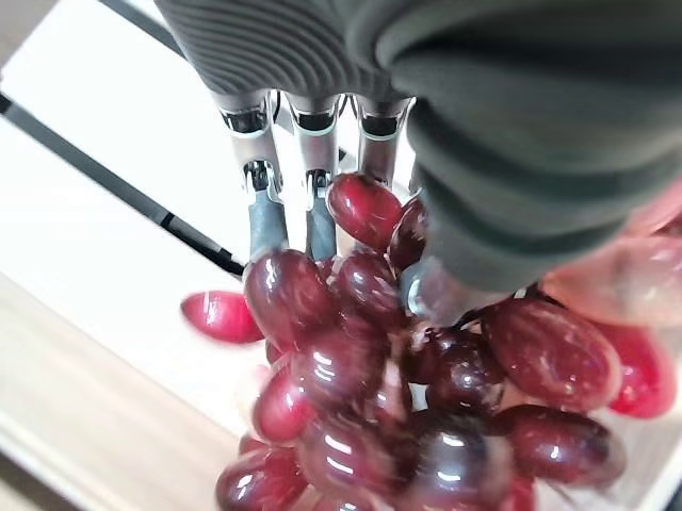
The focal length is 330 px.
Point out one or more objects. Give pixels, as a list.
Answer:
- red grapes (362,363)

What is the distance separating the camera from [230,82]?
83 mm

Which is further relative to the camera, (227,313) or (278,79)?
(227,313)

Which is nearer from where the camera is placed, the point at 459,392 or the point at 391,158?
the point at 459,392

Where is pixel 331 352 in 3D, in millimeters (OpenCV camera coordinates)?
(-4, 21, 89)

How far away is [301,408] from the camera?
0.093m

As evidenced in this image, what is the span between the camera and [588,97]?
3.9 cm

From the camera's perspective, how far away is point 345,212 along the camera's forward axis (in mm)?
116

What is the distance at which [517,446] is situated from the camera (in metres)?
0.078

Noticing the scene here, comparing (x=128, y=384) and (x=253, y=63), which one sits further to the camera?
(x=128, y=384)

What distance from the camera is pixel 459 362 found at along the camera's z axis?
0.090m

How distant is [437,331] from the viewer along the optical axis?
9.6cm

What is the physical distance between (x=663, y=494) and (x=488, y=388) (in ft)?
0.325

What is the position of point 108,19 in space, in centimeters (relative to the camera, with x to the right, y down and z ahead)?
(-11.4, -12.2, 15.7)

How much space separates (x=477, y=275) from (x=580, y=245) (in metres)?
0.022

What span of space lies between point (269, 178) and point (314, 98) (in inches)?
1.64

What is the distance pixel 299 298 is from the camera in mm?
89

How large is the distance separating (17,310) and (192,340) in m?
0.074
